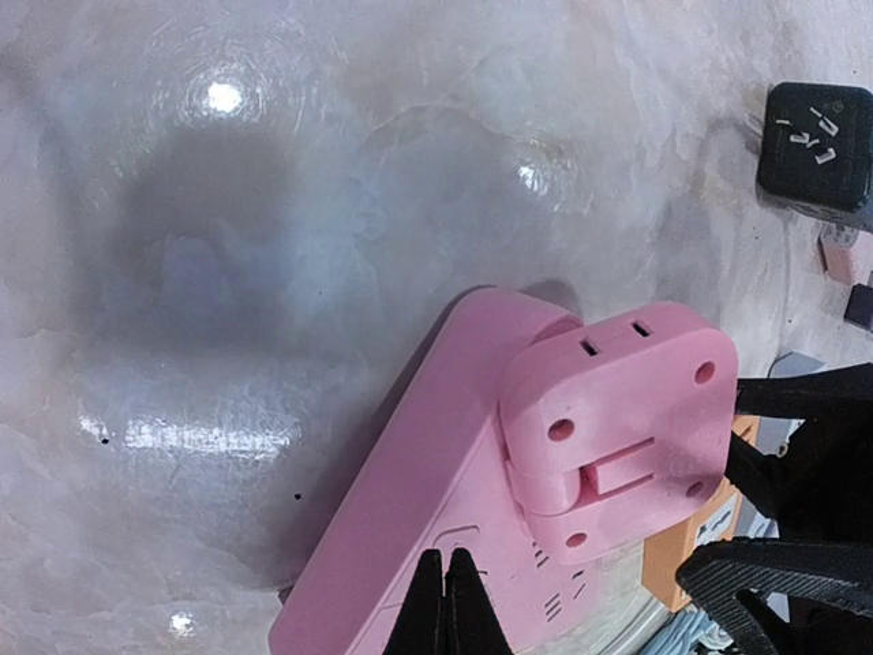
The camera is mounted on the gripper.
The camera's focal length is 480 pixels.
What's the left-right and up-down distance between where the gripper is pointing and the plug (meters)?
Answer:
right by 0.038 meters, up by 0.029 meters
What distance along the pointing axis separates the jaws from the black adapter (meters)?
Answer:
0.108 meters
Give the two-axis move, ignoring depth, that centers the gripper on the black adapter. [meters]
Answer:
right by 0.162 meters, up by 0.092 meters
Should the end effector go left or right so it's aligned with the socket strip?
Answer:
left
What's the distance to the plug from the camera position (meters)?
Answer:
0.097 meters
